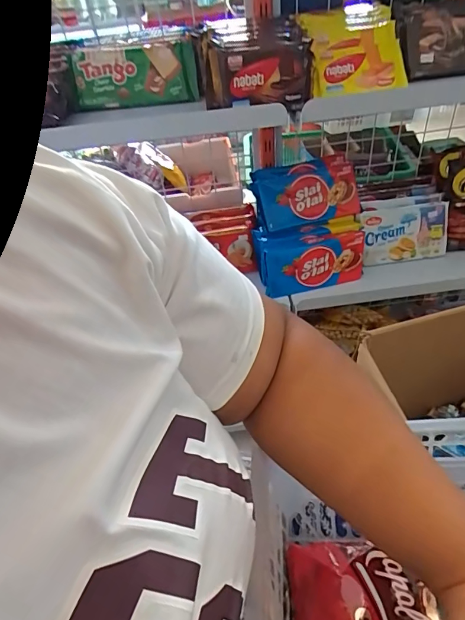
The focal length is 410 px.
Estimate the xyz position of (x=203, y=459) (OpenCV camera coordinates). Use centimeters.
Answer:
(-1.6, 8.2, 22.3)

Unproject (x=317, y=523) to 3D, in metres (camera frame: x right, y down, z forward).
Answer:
(0.095, 0.236, 0.450)

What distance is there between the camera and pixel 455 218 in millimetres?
943

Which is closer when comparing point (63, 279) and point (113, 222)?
point (63, 279)

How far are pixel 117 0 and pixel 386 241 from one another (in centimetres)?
213.2

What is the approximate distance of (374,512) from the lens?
0.898ft

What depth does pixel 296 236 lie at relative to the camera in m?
0.897

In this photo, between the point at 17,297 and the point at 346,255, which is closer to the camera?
the point at 17,297

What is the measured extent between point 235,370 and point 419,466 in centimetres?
14.5

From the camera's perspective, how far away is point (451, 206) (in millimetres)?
940

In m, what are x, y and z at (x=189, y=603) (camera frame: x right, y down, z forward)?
(-0.018, 0.125, 0.173)

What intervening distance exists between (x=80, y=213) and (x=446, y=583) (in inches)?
11.67

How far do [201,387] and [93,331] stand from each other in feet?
0.315

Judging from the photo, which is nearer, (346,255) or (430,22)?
(430,22)

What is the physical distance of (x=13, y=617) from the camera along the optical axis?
146 mm

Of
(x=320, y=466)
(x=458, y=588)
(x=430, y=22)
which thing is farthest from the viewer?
(x=430, y=22)

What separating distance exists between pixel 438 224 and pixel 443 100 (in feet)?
1.152

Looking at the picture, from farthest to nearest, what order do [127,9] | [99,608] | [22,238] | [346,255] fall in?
[127,9] > [346,255] > [22,238] > [99,608]

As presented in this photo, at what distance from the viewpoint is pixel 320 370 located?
1.043ft

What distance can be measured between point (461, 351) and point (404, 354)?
0.093 metres

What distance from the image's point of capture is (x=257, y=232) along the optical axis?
3.026ft

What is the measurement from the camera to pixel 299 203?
2.999ft

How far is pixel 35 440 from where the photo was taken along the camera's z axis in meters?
0.167
